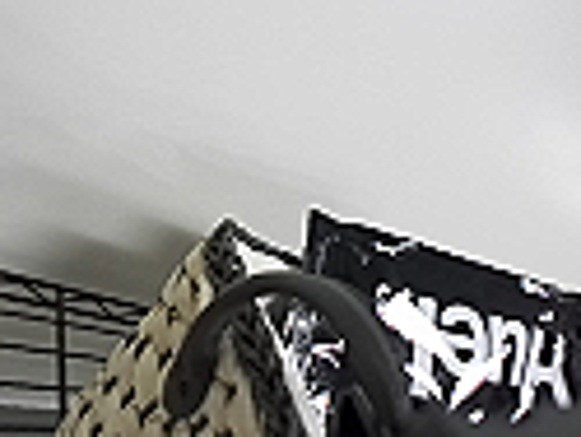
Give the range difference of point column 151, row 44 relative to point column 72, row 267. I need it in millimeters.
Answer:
-71 mm
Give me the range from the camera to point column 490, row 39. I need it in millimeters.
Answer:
428 mm
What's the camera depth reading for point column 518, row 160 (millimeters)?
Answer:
563 mm
